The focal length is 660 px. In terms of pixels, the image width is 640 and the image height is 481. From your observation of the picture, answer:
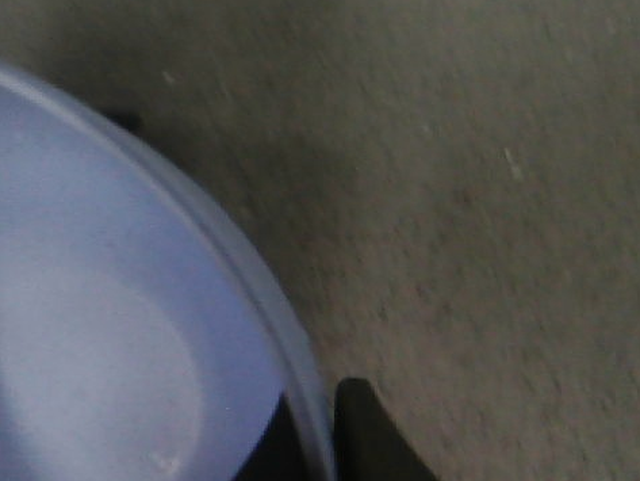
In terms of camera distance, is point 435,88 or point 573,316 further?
point 435,88

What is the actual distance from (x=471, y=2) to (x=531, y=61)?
0.159 feet

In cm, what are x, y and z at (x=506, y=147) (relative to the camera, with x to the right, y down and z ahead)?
(9.5, -4.7, 33.7)

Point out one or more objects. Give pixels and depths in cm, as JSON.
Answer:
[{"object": "light-blue bowl", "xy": [53, 348], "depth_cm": 15.2}]

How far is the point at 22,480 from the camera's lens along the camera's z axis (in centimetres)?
15.5

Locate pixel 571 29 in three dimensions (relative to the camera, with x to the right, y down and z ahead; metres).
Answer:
(0.133, -0.111, 0.353)

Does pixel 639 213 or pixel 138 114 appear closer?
pixel 639 213

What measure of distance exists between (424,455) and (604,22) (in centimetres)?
24.2

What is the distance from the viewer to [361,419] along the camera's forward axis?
0.097 m

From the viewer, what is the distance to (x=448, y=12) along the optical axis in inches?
14.36

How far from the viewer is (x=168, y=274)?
142mm

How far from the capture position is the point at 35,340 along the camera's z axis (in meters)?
0.153

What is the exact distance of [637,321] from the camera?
1.001ft

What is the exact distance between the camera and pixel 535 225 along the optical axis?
1.060 feet

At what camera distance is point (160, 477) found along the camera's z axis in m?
0.152

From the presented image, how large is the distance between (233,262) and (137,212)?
3.0 cm

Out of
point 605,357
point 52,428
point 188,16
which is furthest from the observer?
point 188,16

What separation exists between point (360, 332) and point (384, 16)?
17.6 centimetres
